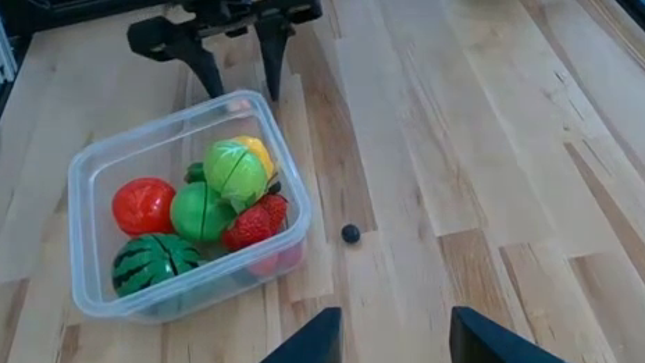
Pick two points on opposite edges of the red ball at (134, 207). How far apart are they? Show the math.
True size ~ 4.8 cm
Edge pixels: (111, 207), (170, 207)
Size in the image = 170 - 111 = 59 px
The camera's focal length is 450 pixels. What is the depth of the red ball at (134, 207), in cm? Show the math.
Depth = focal length * true size / size in the image = 450 * 4.8 / 59 = 36.6 cm
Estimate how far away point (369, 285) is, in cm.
35.8
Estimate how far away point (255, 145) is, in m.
0.368
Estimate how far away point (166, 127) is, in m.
0.391
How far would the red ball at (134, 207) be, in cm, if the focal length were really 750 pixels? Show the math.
Depth = focal length * true size / size in the image = 750 * 4.8 / 59 = 61.0 cm
